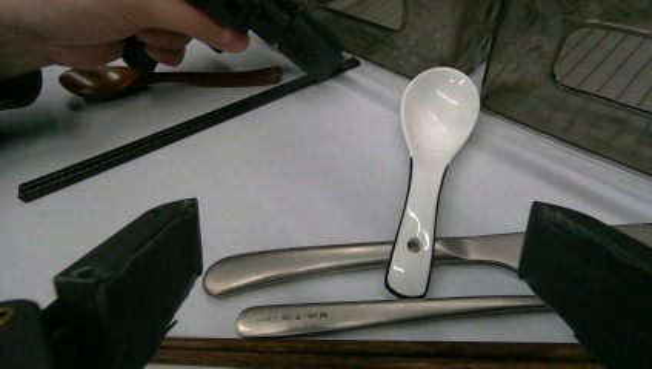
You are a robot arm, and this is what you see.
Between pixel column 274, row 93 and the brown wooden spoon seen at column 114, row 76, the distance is 0.13 meters.
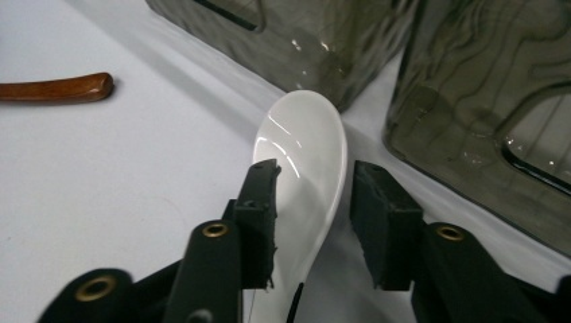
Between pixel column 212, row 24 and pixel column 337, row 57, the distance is 0.07 meters.
